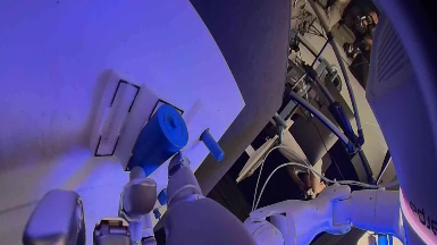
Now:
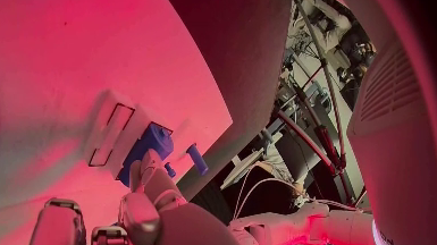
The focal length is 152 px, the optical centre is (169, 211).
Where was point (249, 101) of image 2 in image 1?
[260, 81]
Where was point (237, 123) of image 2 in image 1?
[250, 105]
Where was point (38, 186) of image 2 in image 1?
[43, 184]
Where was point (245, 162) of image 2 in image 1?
[260, 152]
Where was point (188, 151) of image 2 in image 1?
[202, 137]
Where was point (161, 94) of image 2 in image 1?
[168, 73]
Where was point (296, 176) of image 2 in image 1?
[314, 160]
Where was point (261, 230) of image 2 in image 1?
[283, 219]
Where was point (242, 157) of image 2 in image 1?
[256, 146]
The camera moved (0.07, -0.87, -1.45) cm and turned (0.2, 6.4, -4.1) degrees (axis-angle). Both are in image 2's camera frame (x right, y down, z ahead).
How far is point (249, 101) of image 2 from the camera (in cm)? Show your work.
In image 1: (260, 81)
Lens distortion: too large to triangulate
Depth by eye ≈ 26.0 cm
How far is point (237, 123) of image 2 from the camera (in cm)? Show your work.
In image 1: (250, 105)
Lens distortion: too large to triangulate
Depth by eye ≈ 31.8 cm
